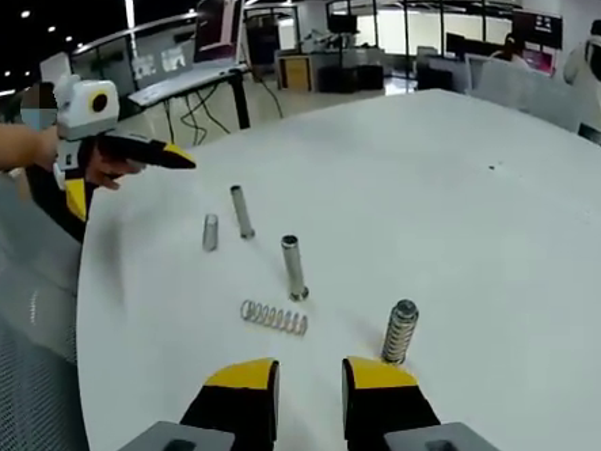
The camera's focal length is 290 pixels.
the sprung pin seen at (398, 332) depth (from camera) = 14.5 centimetres
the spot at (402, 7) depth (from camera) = 412.9 centimetres
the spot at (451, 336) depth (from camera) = 17.8 centimetres
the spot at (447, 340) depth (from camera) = 17.6 centimetres
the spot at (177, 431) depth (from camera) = 5.6 centimetres
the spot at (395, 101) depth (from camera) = 78.4 centimetres
